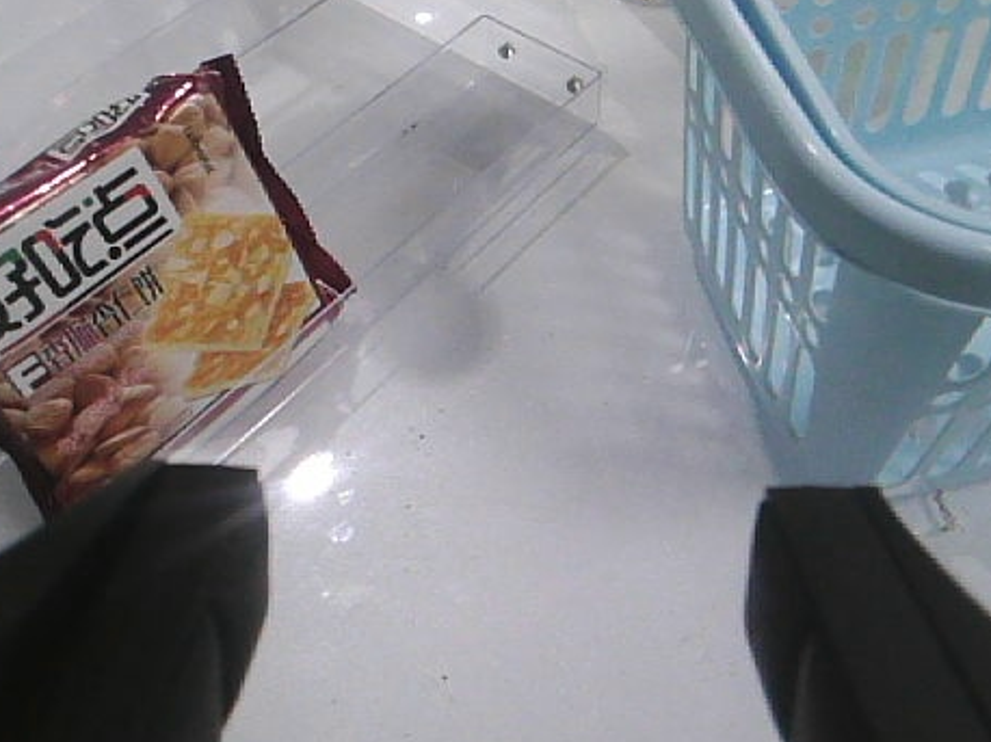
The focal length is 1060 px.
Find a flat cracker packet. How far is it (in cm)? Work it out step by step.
Pixel: (113, 295)
Edges: (31, 160), (207, 414)
Size in pixels = sqrt((207 - 31)^2 + (414 - 160)^2) = 309 px
Physical size ≈ 11.2 cm
Distance from the camera = focal length * physical size / size in pixels = 1060 * 11.2 / 309 = 38.4 cm
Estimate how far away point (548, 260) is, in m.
0.491
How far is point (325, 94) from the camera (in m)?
0.567
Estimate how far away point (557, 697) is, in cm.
36.6
